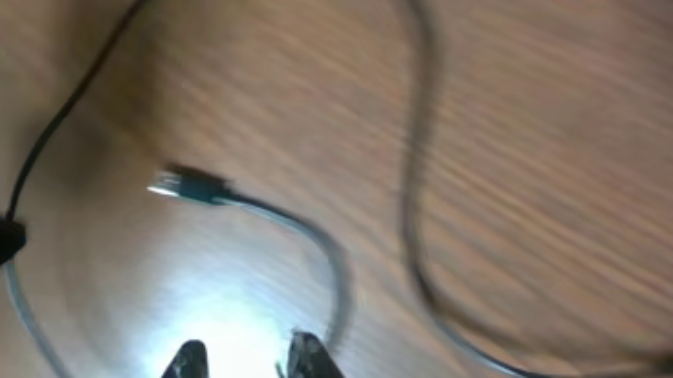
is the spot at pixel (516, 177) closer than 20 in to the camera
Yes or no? Yes
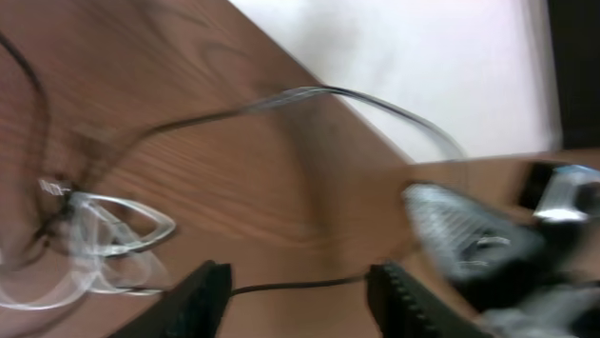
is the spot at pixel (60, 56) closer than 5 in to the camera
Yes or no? No
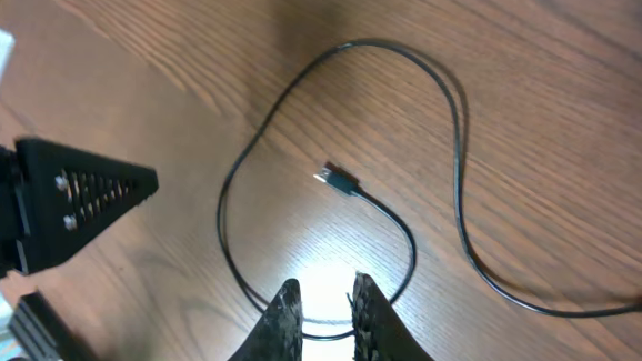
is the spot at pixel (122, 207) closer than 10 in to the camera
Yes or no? Yes
